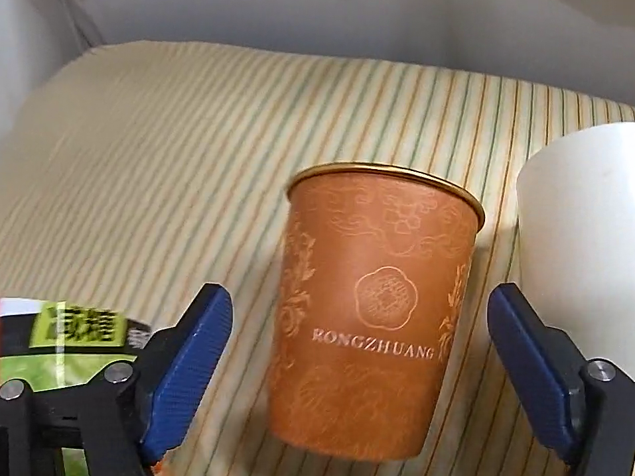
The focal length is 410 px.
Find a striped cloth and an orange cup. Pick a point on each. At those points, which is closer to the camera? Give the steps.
Striped cloth: at (137, 178), depth ≈ 21.9 cm
Orange cup: at (377, 240), depth ≈ 11.2 cm
Comparison: 11.2 < 21.9
Answer: orange cup
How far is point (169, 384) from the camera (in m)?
0.07
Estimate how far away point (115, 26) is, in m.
0.34
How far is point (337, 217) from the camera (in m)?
0.12
